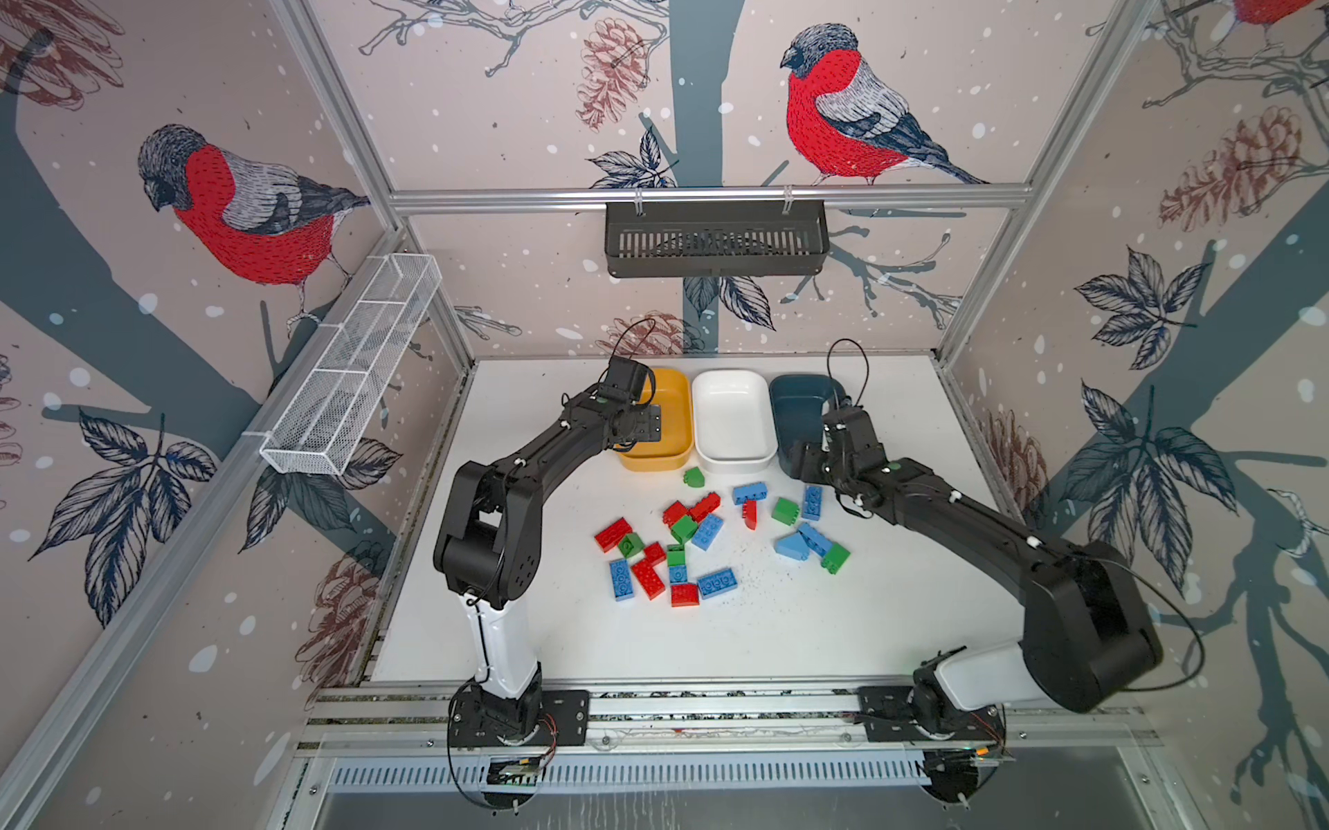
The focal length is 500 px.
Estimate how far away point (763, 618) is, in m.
0.849
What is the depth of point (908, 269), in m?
1.095
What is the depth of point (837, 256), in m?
1.080
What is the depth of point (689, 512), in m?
0.937
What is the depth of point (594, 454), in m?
0.675
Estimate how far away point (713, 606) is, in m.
0.854
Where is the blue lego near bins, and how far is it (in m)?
(743, 494), 0.971 m
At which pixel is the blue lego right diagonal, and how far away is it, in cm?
(818, 541), 90.3 cm
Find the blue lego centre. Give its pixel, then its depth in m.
(705, 536), 0.926 m
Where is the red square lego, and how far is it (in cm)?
(676, 511), 95.3 cm
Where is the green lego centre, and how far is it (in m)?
(684, 529), 0.917 m
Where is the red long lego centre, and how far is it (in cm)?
(711, 503), 95.2 cm
